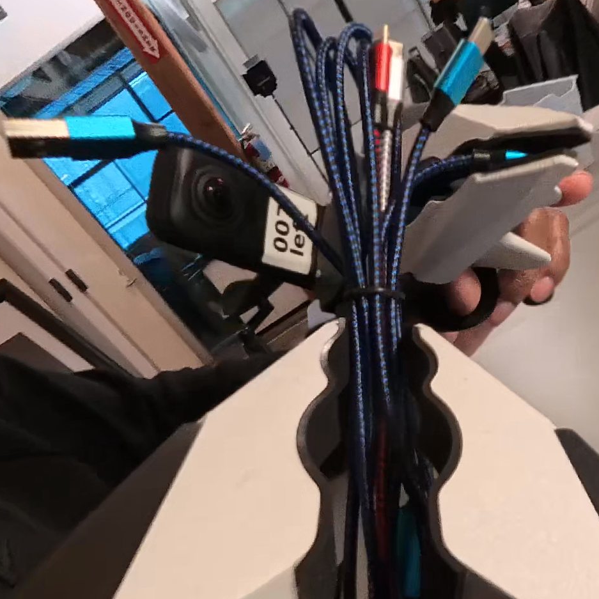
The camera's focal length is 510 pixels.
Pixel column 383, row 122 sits 0.14 metres from the camera.
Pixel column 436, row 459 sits 0.10 metres from the camera.
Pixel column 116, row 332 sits 3.53 metres from the camera.
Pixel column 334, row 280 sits 0.25 metres from the camera.
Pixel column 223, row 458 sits 0.09 metres from the camera.
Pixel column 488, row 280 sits 0.21 metres from the camera.
